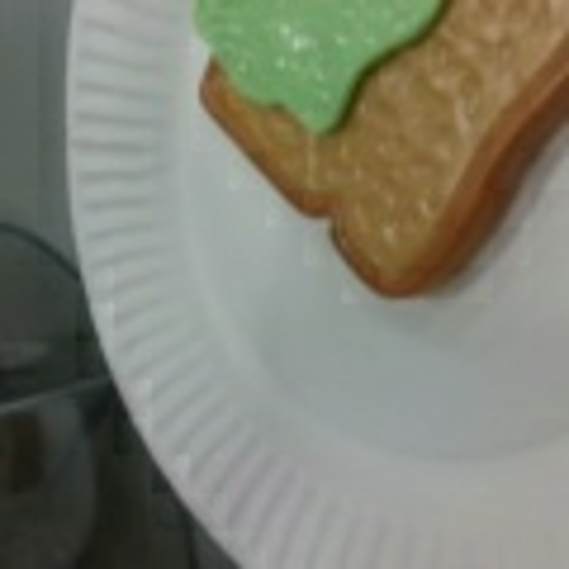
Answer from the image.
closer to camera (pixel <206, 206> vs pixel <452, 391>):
pixel <452, 391>
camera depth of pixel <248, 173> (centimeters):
19.5
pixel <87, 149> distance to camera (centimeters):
21.9
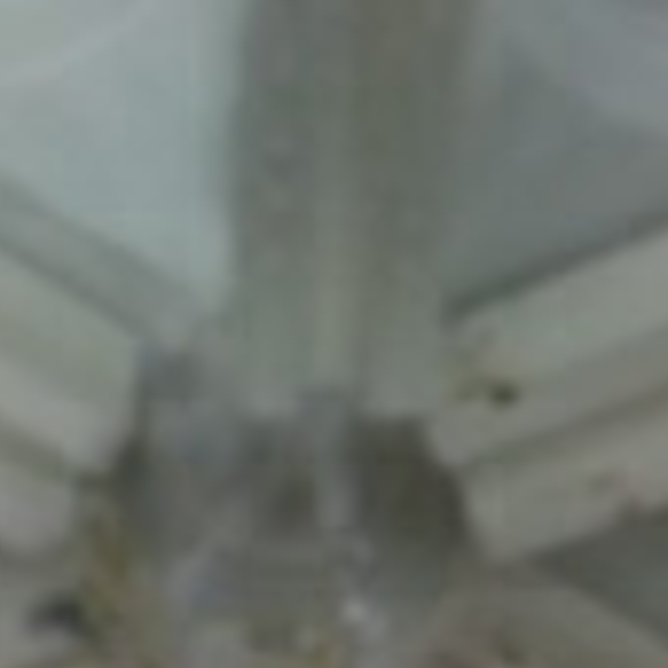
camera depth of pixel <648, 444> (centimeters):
5.2
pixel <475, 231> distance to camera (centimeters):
5.8
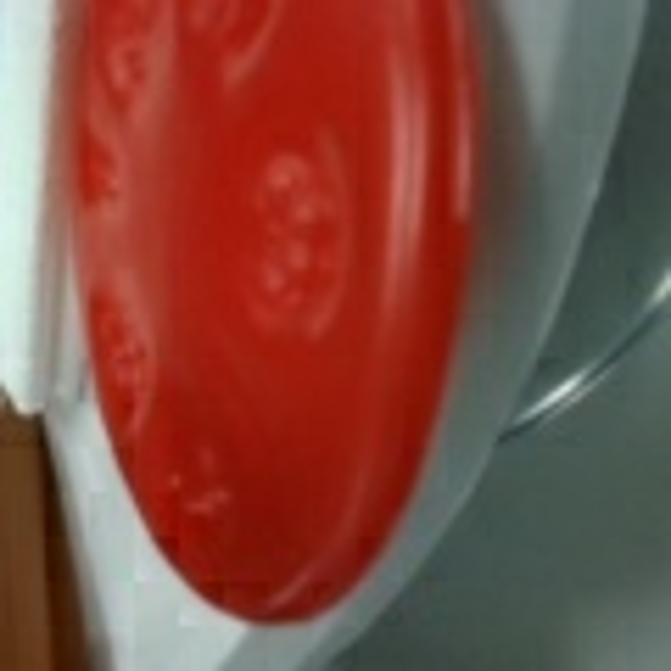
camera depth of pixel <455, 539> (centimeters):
19.4
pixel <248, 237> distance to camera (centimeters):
6.1
